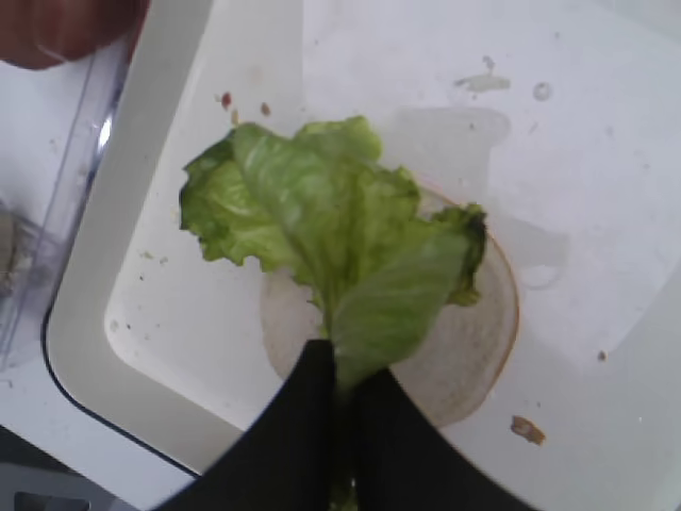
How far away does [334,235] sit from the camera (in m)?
0.109

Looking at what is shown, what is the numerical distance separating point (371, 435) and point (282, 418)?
0.015m

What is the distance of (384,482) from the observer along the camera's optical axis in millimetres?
68

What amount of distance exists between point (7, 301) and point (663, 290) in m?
0.261

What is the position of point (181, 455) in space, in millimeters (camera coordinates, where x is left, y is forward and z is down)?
(63, 205, 84)

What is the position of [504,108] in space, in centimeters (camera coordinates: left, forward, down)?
(-5.4, 17.6, -4.4)

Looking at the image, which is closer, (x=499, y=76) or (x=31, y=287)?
(x=499, y=76)

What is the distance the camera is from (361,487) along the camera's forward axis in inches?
3.64

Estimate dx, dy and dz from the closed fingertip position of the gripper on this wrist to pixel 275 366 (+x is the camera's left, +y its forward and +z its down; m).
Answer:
(0.025, 0.075, 0.015)

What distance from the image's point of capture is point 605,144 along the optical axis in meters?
0.172

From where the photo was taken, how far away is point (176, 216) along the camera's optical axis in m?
0.208

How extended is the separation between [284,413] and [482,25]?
0.143 metres

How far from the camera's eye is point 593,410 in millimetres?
190

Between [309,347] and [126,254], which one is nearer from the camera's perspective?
[309,347]

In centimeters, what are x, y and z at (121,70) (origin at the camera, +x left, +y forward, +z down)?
(7.5, 17.7, -5.7)

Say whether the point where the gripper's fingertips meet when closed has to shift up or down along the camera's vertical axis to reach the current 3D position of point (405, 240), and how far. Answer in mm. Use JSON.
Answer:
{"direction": "up", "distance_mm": 33}

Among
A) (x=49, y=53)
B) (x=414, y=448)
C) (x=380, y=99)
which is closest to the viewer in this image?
(x=414, y=448)

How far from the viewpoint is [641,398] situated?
0.186m

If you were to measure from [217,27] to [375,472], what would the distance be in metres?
0.168

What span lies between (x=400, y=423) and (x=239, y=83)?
147mm

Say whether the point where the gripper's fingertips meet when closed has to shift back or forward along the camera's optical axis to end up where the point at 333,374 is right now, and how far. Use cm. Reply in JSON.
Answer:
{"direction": "back", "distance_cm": 1.7}

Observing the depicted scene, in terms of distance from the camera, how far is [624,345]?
0.184 metres

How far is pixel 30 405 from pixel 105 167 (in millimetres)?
131

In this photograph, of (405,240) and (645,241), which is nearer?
(405,240)

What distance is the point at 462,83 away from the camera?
17.7cm

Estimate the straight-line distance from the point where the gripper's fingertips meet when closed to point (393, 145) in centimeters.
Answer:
9.6

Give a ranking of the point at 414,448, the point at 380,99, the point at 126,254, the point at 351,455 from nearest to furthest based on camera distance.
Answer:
the point at 414,448 → the point at 351,455 → the point at 380,99 → the point at 126,254
